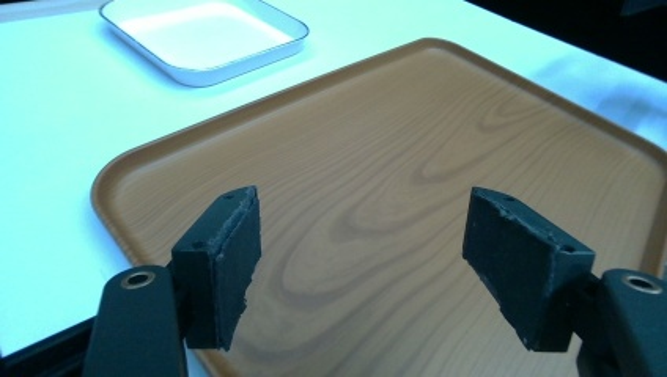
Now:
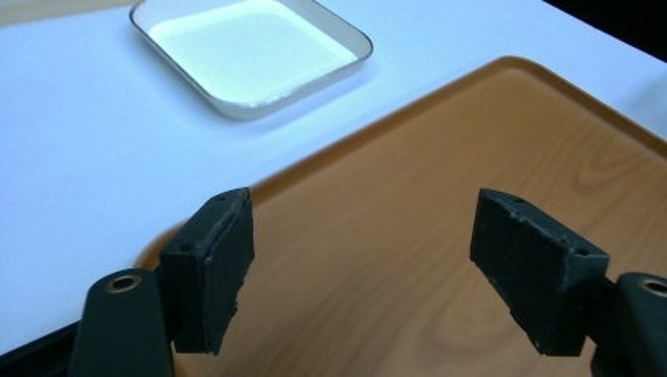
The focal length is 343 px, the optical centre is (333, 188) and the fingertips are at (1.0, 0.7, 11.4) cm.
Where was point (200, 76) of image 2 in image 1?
[158, 52]
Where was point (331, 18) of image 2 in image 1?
[275, 13]
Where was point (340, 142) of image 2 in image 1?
[275, 94]
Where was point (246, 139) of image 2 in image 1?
[198, 98]
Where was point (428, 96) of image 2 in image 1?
[356, 64]
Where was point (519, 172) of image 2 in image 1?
[431, 118]
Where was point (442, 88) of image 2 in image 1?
[369, 59]
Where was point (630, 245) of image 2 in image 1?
[518, 166]
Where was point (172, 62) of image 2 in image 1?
[134, 42]
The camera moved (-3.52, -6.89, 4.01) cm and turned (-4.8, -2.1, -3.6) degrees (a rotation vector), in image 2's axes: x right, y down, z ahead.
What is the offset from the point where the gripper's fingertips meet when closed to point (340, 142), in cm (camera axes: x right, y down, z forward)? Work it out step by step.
In image 1: (275, 94)
Lens distortion: small
With the camera's turn undone = (275, 94) rotated by (4.8, 2.1, 3.6) degrees = (293, 60)
Shift in y = 60 - 142 = -82 px
Pixels from centre = 60 - 188 = -128 px
Depth = (focal length × move down - pixels from centre × move ahead) / shift = (343 × (-6.89) - (-128) × 4.01) / (-82) = (-2363.27 - (-513.28)) / (-82) = -1849.99 / (-82) = 22.6 cm
Right of the camera = (x - centre x) × depth / focal length = (340 - 333) × 22.6 / 343 = 0.5 cm
Down from the camera = (y - centre y) × depth / focal length = (142 - 188) × 22.6 / 343 = -3.0 cm
From the fingertips = (right, down, depth) - fingertips = (0.5, -3.0, 22.6) - (1.0, 0.7, 11.4) = (-0.5, -3.7, 11.2) cm
Would closing now pinch that exact spot? no
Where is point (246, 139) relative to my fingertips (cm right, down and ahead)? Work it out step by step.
In image 1: (198, 98)
Lens distortion: small
With the camera's turn undone = (198, 98) rotated by (4.8, 2.1, 3.6) degrees = (216, 60)
Shift in y = 60 - 139 = -79 px
Pixels from centre = 60 - 188 = -128 px
Depth = (focal length × move down - pixels from centre × move ahead) / shift = (343 × (-6.89) - (-128) × 4.01) / (-79) = (-2363.27 - (-513.28)) / (-79) = -1849.99 / (-79) = 23.4 cm
Right of the camera = (x - centre x) × depth / focal length = (246 - 333) × 23.4 / 343 = -5.9 cm
Down from the camera = (y - centre y) × depth / focal length = (139 - 188) × 23.4 / 343 = -3.3 cm
From the fingertips = (right, down, depth) - fingertips = (-5.9, -3.3, 23.4) - (1.0, 0.7, 11.4) = (-6.9, -4.0, 12.0) cm
Would closing now pinch that exact spot? no
